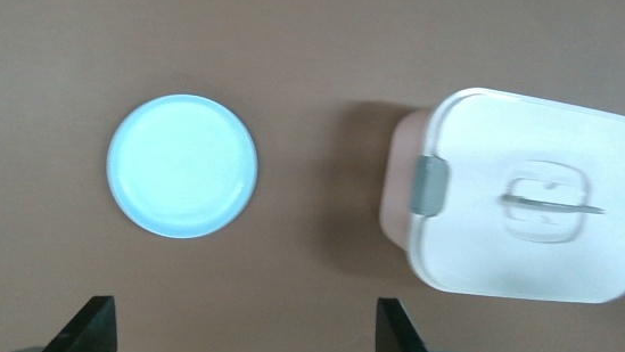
Question: How far are you from the light blue plate at [182, 155]? Measure from the fingertips. (in centimeters) No need to be exact. Spell it out.
Answer: Forty-three centimetres

